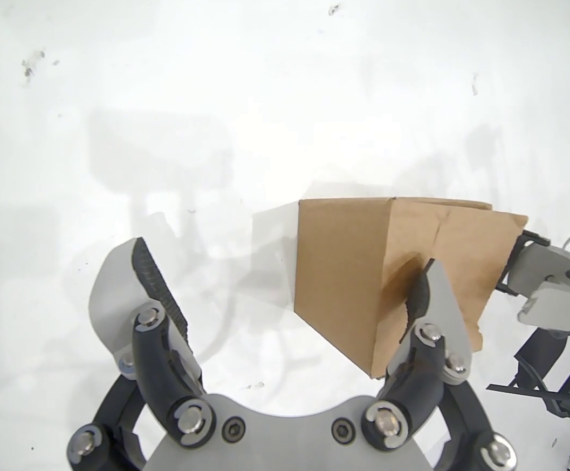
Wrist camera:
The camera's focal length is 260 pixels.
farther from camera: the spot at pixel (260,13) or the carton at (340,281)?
the spot at pixel (260,13)
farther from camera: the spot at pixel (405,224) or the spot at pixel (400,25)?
the spot at pixel (400,25)
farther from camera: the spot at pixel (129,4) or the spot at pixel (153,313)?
the spot at pixel (129,4)
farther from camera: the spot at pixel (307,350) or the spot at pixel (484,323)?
the spot at pixel (484,323)
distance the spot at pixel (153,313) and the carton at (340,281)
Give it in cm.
~8.8 centimetres
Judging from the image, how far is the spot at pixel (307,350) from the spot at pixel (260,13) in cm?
~22.5 centimetres
